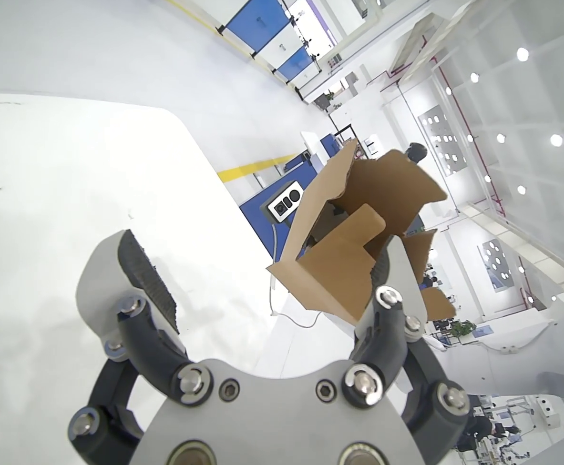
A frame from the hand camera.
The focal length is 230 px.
> Can you tell me which is farther away, pixel x=73, y=181 or pixel x=147, y=289?
pixel x=73, y=181
> For this image, determine the depth of pixel x=357, y=106.
630.9 centimeters
> Judging from the image, how far is pixel x=48, y=152 from pixel x=357, y=106?
734.2 centimeters
> Does pixel x=72, y=81 appear deeper in the image than pixel x=403, y=25? Answer yes or no.
no
> Quick one: depth of pixel x=269, y=449?
4.7 centimeters
> I'm wondering how far pixel x=72, y=81 is from pixel x=73, y=181.
140.4 centimeters
> Tell me the distance between the camera and pixel x=48, y=152.
29.9 centimeters
